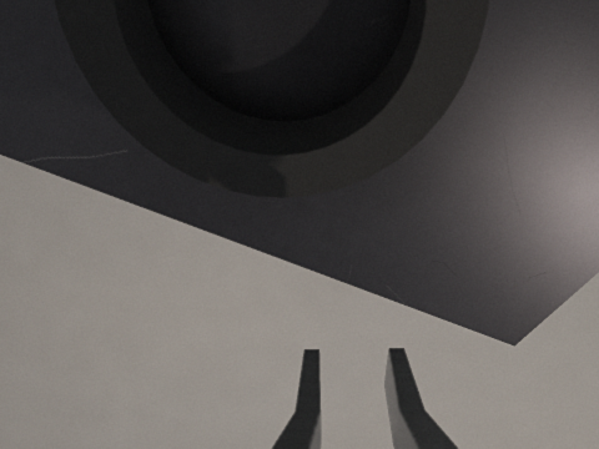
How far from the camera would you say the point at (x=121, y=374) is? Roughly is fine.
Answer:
about 25cm
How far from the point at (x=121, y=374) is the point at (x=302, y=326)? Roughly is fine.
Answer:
about 10cm
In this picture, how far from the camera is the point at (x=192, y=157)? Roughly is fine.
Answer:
about 14cm
